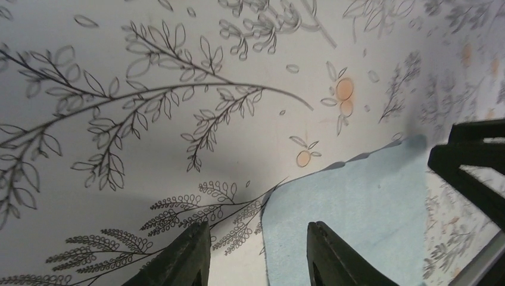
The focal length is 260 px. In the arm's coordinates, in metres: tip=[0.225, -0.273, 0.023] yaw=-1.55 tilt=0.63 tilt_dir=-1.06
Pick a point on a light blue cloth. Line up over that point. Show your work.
Light blue cloth: pixel (365, 196)
Where the gripper would land: (237, 219)
Gap right in the image ≈ 0.085 m
Gap up in the image ≈ -0.008 m (as if seen from straight overhead; perspective puts the point's pixel above the landing spot)
Image right, in the arm's axes = (cos(yaw), sin(yaw)) = (cos(-1.55), sin(-1.55)) = (0.021, -1.000)
Image up, in the arm's axes = (-sin(yaw), cos(yaw)) = (1.000, 0.021)
Move = gap right × image right + gap up × image up = 0.085 × (0.021, -1.000) + (-0.008) × (1.000, 0.021) = (-0.006, -0.085) m
New position = tip + move = (0.225, -0.273) + (-0.006, -0.085) = (0.219, -0.358) m
Distance to move = √((-0.006)² + (-0.085)²) = 0.085 m
Lined up already (within 0.02 m)? 0.085 ≥ 0.02, so no
